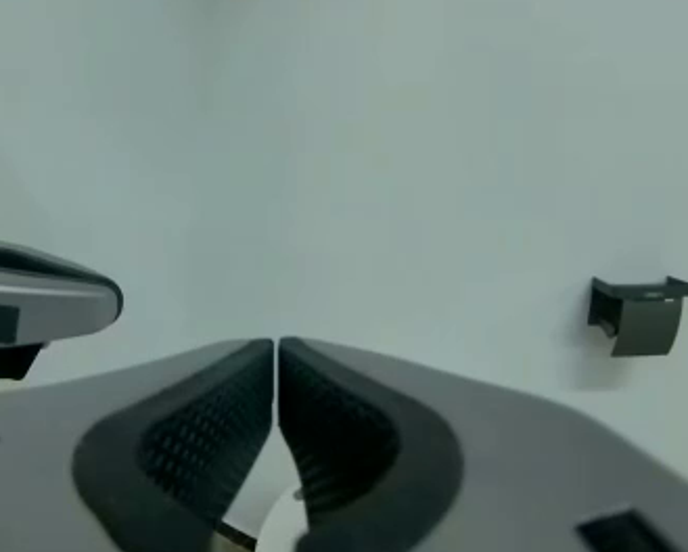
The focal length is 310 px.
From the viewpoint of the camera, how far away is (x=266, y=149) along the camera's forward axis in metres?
0.756

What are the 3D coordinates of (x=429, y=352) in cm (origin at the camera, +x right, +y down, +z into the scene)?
(18.6, 16.8, 71.7)

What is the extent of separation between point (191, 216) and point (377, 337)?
61.6 cm

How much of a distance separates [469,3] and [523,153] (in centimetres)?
36.5

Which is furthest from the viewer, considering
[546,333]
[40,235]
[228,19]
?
[228,19]

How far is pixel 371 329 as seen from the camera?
749 millimetres

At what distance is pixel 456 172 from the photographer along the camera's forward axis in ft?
2.076

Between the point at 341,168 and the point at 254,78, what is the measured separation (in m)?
0.382

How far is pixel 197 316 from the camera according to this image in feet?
3.005

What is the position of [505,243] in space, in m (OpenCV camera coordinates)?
(0.325, -0.053, 0.631)

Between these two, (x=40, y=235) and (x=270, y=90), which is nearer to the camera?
(x=40, y=235)

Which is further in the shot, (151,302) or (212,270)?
(212,270)

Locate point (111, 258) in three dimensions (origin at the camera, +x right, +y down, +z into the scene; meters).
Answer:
(-0.539, -0.014, 0.623)

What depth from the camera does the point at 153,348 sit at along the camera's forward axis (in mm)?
802

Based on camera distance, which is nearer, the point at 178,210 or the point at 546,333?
the point at 546,333

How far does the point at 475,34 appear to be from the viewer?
0.554 metres

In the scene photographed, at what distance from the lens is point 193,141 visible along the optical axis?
79.9 cm

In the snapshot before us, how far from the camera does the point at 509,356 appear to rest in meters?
0.665

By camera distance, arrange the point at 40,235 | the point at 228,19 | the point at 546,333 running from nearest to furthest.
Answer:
1. the point at 40,235
2. the point at 546,333
3. the point at 228,19

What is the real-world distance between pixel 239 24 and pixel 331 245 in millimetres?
735

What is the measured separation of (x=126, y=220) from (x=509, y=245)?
85.9cm

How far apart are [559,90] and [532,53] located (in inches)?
3.86

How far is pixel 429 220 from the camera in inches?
26.32
